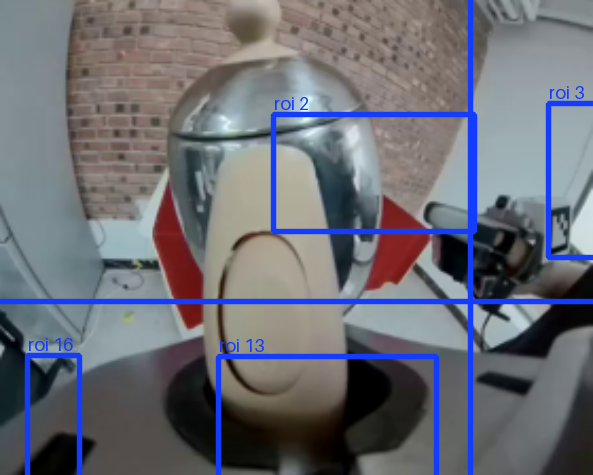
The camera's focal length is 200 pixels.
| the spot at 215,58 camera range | 62.3 cm. |
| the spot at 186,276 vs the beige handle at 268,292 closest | The beige handle at 268,292. |
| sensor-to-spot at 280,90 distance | 7.7 cm. |
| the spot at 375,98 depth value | 98.7 cm. |
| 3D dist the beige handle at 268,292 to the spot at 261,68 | 10.2 cm. |
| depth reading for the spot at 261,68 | 7.7 cm. |
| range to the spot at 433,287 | 167.6 cm. |
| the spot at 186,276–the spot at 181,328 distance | 53.8 cm. |
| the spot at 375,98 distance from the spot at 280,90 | 128.3 cm. |
